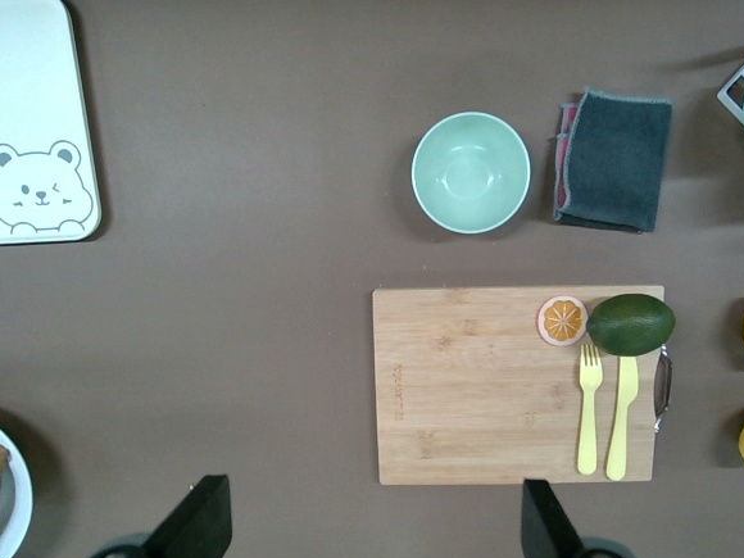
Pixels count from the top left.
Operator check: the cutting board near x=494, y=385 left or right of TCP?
right
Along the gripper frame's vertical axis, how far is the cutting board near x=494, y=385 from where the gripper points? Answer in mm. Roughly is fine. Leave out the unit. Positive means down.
76
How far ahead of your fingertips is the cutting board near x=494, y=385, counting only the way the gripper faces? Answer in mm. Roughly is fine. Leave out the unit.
408
